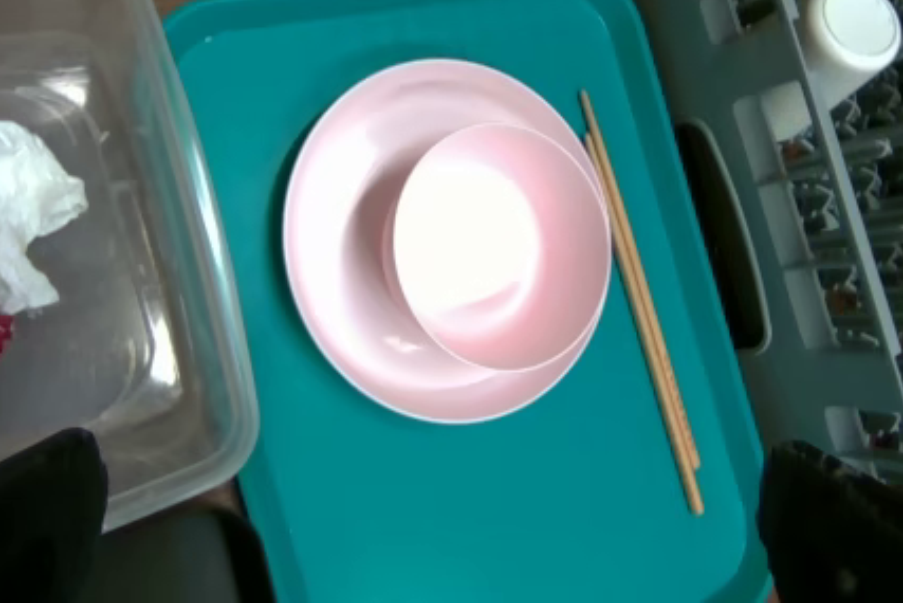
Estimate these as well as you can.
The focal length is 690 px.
Would the hand remain short of the pink plate at pixel (426, 98) following a 9 inches forward move along its axis? -> yes
Measure the sideways offset of the pink bowl at pixel (502, 235) from the jaws. Report lengths in inches. -> 1.4 inches right
How far must the arm move sideways so the gripper is aligned with the pink plate at pixel (426, 98), in inches? -> 0.2 inches left
Does the TCP fall short of the pink bowl at pixel (502, 235) after 18 inches along its heading? -> no
